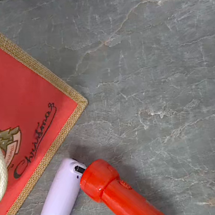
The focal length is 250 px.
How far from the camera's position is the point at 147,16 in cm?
40.0

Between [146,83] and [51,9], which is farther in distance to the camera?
[51,9]

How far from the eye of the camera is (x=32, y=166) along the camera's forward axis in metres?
0.37

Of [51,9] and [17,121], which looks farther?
[51,9]

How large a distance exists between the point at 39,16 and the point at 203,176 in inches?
15.42

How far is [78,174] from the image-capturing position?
322 mm

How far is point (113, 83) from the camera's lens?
0.38 m

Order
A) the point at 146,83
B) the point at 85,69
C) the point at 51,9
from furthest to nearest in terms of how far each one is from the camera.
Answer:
the point at 51,9 → the point at 85,69 → the point at 146,83

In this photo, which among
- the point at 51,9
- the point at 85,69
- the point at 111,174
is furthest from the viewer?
the point at 51,9

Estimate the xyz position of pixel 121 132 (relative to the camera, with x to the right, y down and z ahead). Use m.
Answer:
(0.019, 0.034, 0.349)

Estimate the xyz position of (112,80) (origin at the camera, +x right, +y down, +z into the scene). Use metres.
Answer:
(0.008, -0.035, 0.385)

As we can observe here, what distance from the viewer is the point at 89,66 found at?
41.1 centimetres

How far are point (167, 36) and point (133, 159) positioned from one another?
0.17m

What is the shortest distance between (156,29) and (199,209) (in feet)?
0.79

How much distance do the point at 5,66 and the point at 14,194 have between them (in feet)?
0.63

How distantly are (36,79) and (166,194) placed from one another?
201 millimetres

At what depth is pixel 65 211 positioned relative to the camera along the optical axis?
31.4 cm

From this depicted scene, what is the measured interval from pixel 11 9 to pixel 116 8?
0.769 feet

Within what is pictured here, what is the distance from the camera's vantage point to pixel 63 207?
1.026 ft

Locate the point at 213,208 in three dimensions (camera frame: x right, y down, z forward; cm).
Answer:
(12.0, 10.7, 26.8)

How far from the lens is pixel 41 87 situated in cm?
32.0

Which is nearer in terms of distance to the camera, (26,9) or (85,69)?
(85,69)

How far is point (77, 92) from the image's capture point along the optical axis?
381mm
